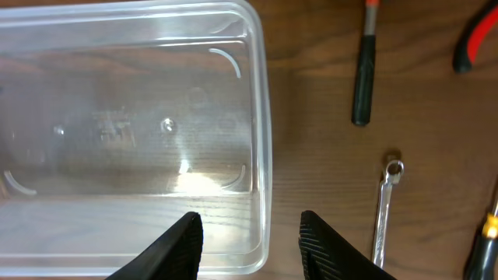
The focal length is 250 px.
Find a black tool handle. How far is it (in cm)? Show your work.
Pixel: (363, 86)
Endpoints: (360, 125), (369, 35)
Size in pixels = √((369 - 360)² + (125 - 35)²) = 90 px
Real size ≈ 8.1 cm
Distance from the camera = focal length × real size / size in pixels = 250 × 8.1 / 90 = 22.5 cm
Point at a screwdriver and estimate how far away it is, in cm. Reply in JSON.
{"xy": [479, 268], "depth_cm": 27.0}
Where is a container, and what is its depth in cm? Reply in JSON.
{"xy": [135, 136], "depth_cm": 26.7}
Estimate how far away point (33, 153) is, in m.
0.278
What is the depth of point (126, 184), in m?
0.282
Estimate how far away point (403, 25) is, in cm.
22.4
